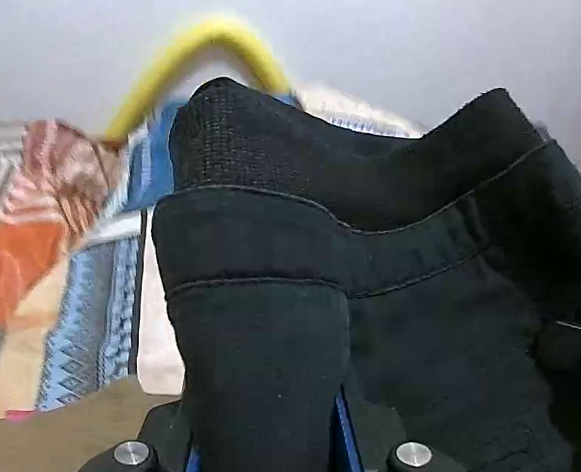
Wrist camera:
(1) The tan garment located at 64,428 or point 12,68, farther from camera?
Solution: Point 12,68
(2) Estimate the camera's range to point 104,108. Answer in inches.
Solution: About 48.5 inches
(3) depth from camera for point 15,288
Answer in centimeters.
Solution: About 49.1 centimeters
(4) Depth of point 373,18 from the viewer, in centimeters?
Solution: About 125.2 centimeters
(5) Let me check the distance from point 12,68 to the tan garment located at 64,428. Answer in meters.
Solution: About 1.206 meters
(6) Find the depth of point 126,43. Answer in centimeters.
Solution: About 113.1 centimeters
